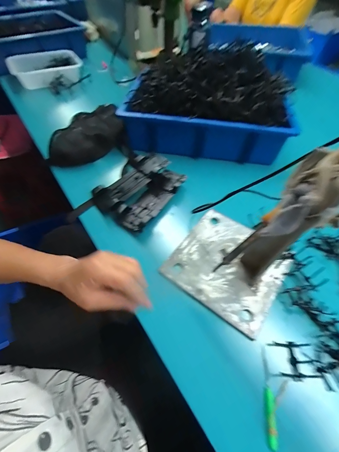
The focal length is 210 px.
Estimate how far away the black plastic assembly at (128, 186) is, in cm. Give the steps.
Endpoints: (110, 217), (167, 159)
True size ≈ 19.2 cm
Size in the image = √((167 − 110)² + (217 − 159)²) = 81 px
Distance = focal length × true size / size in the image = 210 × 19.2 / 81 = 49.8 cm
